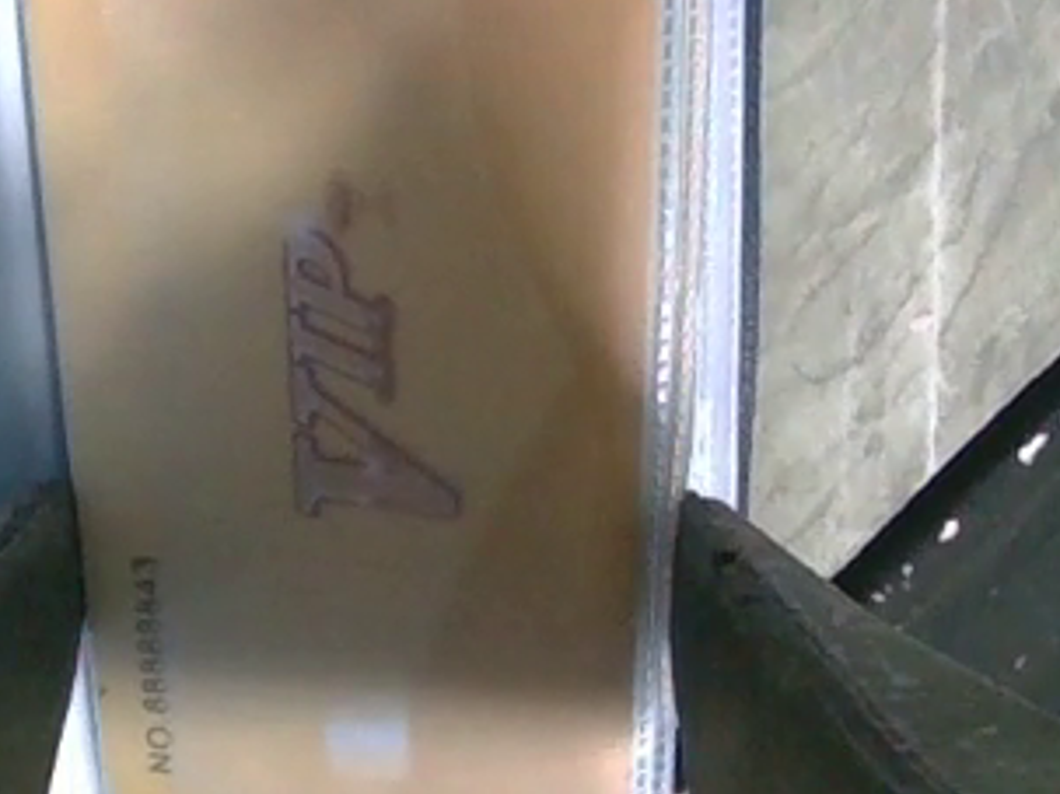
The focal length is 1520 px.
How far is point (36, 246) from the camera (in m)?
0.138
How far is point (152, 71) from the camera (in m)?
0.130
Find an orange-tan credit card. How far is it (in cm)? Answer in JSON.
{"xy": [341, 138], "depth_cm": 13.1}
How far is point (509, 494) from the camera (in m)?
0.141
